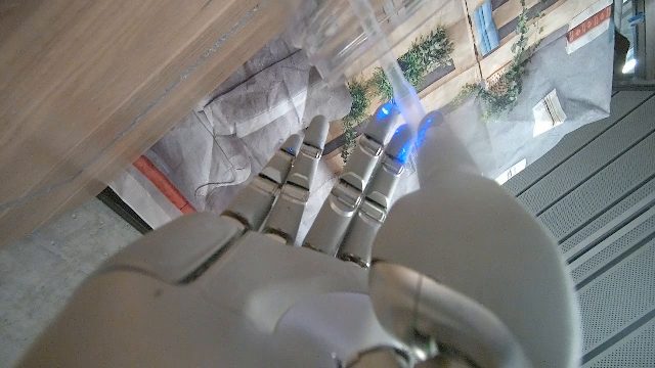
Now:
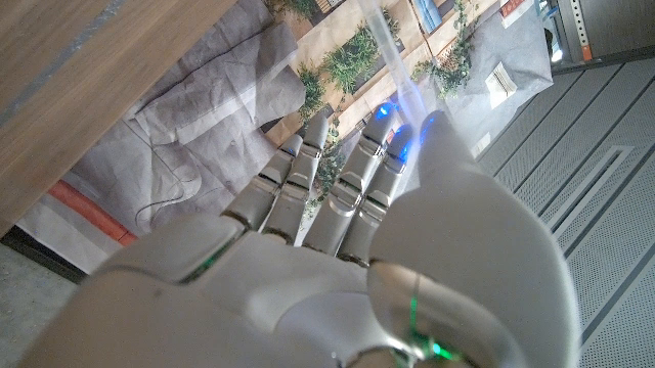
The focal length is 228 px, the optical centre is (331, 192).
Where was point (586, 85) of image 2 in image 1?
out of view
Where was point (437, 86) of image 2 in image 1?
[481, 109]
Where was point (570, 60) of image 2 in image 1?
[643, 77]
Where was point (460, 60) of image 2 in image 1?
[510, 85]
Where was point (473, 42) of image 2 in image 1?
[528, 67]
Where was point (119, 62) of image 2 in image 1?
[205, 77]
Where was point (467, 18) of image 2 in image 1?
[527, 42]
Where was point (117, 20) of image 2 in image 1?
[213, 53]
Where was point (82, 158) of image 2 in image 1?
[160, 140]
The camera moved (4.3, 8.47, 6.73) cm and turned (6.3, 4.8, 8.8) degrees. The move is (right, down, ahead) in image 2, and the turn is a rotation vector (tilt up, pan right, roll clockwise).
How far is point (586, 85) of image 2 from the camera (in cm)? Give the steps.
In image 1: out of view, so can't triangulate
Depth by eye ≈ 161.6 cm
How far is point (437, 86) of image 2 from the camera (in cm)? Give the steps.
In image 1: (481, 109)
Lens distortion: small, but non-square pixels can throw off triangulation
Depth by eye ≈ 73.2 cm
